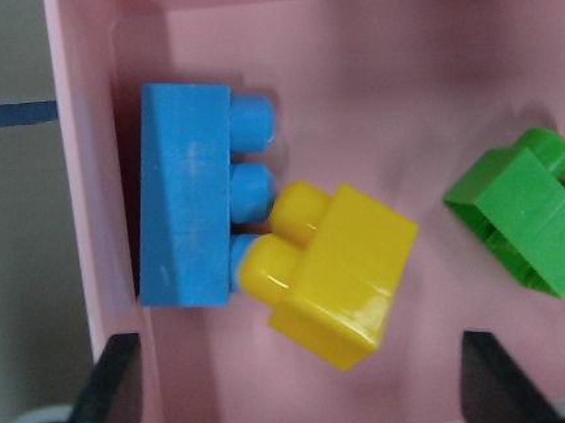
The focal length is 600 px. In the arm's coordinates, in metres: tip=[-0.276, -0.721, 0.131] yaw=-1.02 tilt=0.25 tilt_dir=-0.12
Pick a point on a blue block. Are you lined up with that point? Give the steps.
Blue block: pixel (198, 193)
Where the gripper would land: (259, 289)
Offset right in the picture ≈ -0.023 m
Offset up in the picture ≈ 0.039 m
Picture right, in the arm's axes = (cos(yaw), sin(yaw)) = (cos(-1.02), sin(-1.02)) = (0.523, -0.852)
Picture up, in the arm's axes = (-sin(yaw), cos(yaw)) = (0.852, 0.523)
Move = offset right × picture right + offset up × picture up = -0.023 × (0.523, -0.852) + 0.039 × (0.852, 0.523) = (0.021, 0.040) m
New position = tip + move = (-0.276, -0.721) + (0.021, 0.040) = (-0.255, -0.681) m
Distance to move = √(0.021² + 0.040²) = 0.045 m
Lined up (within 0.02 m)? 0.045 ≥ 0.02, so no
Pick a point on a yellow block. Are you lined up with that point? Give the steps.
Yellow block: pixel (328, 264)
Where the gripper would land: (259, 289)
Offset right in the picture ≈ 0.027 m
Offset up in the picture ≈ 0.009 m
Picture right, in the arm's axes = (cos(yaw), sin(yaw)) = (cos(-1.02), sin(-1.02)) = (0.523, -0.852)
Picture up, in the arm's axes = (-sin(yaw), cos(yaw)) = (0.852, 0.523)
Move = offset right × picture right + offset up × picture up = 0.027 × (0.523, -0.852) + 0.009 × (0.852, 0.523) = (0.022, -0.018) m
New position = tip + move = (-0.276, -0.721) + (0.022, -0.018) = (-0.254, -0.739) m
Distance to move = √(0.022² + (-0.018)²) = 0.028 m
Lined up (within 0.02 m)? 0.028 ≥ 0.02, so no
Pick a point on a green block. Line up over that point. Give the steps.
Green block: pixel (537, 218)
Where the gripper would land: (259, 289)
Offset right in the picture ≈ 0.130 m
Offset up in the picture ≈ 0.024 m
Picture right, in the arm's axes = (cos(yaw), sin(yaw)) = (cos(-1.02), sin(-1.02)) = (0.523, -0.852)
Picture up, in the arm's axes = (-sin(yaw), cos(yaw)) = (0.852, 0.523)
Move = offset right × picture right + offset up × picture up = 0.130 × (0.523, -0.852) + 0.024 × (0.852, 0.523) = (0.088, -0.098) m
New position = tip + move = (-0.276, -0.721) + (0.088, -0.098) = (-0.188, -0.819) m
Distance to move = √(0.088² + (-0.098)²) = 0.132 m
Lined up before moving (within 0.02 m)? 0.132 ≥ 0.02, so no
